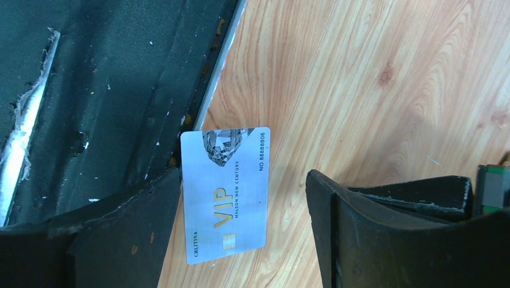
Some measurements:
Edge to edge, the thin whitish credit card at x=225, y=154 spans 54 mm.
